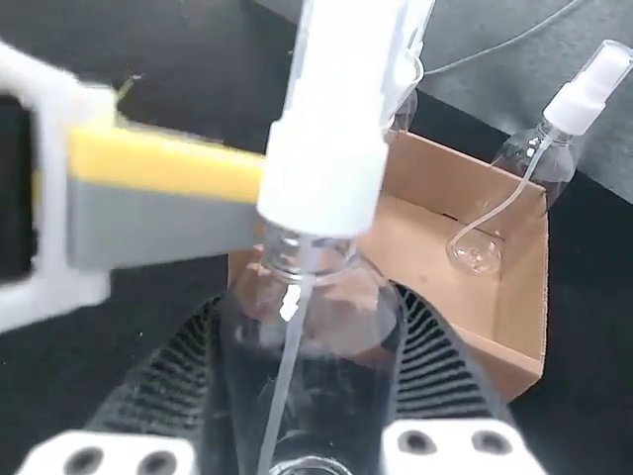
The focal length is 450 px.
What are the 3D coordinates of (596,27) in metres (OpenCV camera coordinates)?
(0.223, -0.159, 0.349)

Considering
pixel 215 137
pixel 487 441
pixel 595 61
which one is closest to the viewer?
pixel 487 441

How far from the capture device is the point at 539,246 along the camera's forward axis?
26.1cm

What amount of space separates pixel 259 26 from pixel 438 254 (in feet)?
1.15

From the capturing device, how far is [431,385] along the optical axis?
0.273ft

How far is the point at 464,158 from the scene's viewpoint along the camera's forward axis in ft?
0.98

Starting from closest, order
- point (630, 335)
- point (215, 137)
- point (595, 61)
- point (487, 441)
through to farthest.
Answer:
1. point (487, 441)
2. point (595, 61)
3. point (630, 335)
4. point (215, 137)

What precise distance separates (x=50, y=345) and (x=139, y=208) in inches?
6.64

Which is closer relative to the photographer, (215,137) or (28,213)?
(28,213)

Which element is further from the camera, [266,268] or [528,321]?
[528,321]

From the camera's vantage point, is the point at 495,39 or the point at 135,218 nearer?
the point at 135,218

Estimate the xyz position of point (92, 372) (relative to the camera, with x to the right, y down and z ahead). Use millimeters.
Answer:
(-102, 65, 211)

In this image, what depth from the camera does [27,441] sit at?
186mm

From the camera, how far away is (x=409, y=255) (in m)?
0.30

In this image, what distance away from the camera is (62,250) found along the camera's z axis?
0.283 feet

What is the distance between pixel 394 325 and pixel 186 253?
0.153ft

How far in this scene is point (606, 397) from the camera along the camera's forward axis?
9.83 inches

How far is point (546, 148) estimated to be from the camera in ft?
0.81

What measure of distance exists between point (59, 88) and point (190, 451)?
6.6 cm

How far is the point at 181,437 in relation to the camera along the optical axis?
2.92 inches

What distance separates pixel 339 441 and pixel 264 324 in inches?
1.21

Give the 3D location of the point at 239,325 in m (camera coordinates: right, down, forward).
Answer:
(-0.015, 0.019, 0.092)
